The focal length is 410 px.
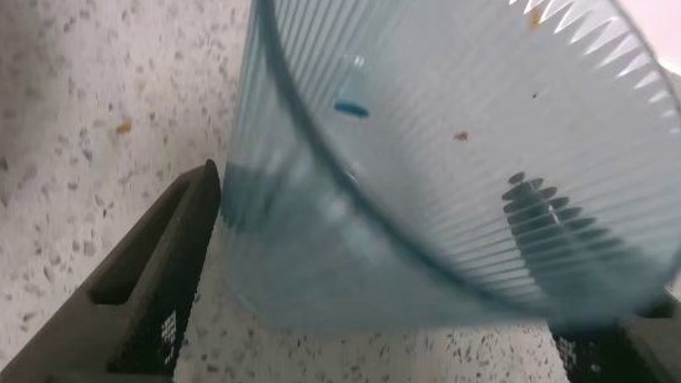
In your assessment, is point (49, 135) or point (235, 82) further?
point (235, 82)

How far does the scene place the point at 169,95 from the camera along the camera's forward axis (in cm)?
15.7

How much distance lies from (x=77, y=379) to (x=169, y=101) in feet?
0.388

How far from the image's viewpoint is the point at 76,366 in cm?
6.2

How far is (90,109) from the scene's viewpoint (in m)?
0.143

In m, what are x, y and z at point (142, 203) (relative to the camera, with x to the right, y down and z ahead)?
(-0.068, 0.004, 0.138)

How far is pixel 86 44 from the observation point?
0.151 meters

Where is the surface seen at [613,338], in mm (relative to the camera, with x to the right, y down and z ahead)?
(52, 28, 77)

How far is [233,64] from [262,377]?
0.126 metres

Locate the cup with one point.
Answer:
(458, 162)

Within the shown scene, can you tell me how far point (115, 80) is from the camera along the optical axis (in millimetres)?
150

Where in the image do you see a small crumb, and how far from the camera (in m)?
(121, 127), 0.145 m

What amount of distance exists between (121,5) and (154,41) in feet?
0.065

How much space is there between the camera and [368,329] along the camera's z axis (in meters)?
0.155

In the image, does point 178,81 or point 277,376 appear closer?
point 277,376

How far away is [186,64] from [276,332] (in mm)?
112

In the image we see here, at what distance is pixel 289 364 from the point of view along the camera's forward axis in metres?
0.139

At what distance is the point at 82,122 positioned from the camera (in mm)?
140
